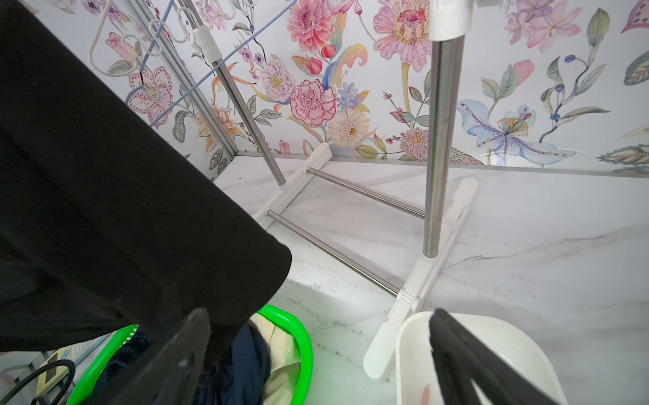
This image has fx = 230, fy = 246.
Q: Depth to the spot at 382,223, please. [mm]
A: 504 mm
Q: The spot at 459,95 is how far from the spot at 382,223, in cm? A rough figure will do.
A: 30 cm
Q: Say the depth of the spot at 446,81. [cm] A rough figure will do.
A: 19 cm
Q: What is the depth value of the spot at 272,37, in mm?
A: 565 mm
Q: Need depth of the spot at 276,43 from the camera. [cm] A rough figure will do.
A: 57 cm
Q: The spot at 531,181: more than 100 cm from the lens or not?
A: No
